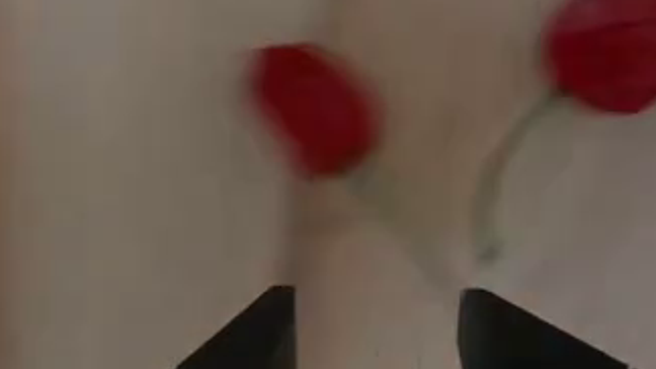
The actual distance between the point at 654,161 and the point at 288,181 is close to 8.0 centimetres.
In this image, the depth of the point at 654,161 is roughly 14.1 centimetres.
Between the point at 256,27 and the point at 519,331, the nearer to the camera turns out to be the point at 519,331.
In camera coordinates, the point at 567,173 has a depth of 14.4 centimetres.
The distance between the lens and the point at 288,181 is 15.1 centimetres.
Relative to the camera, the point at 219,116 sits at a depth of 14.9 centimetres.
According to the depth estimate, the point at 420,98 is 14.3 centimetres from the camera.
